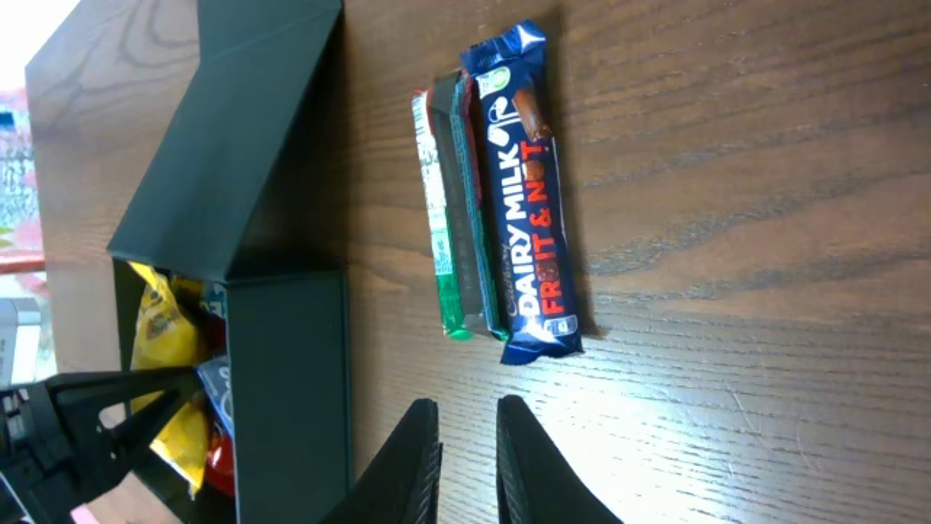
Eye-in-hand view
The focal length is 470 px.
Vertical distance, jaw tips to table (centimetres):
12.5
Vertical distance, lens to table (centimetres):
19.5
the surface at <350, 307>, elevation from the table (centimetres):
0.0
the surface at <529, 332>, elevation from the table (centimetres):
1.8
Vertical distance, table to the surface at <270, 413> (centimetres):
5.8
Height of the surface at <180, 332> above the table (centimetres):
7.1
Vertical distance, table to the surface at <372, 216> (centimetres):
0.0
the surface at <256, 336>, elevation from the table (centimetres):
6.4
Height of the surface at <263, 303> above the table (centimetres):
6.0
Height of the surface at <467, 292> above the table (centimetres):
1.9
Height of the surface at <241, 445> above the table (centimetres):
7.6
